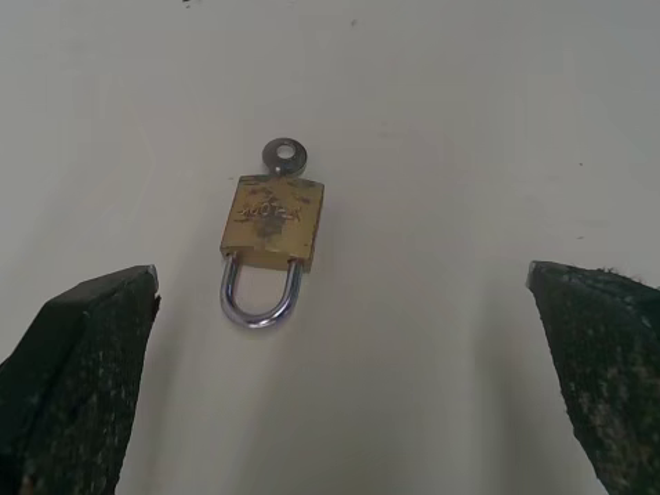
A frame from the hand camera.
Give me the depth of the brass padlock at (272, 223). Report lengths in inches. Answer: It's 5.6 in away.
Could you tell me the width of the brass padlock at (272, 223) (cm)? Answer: roughly 2.4 cm
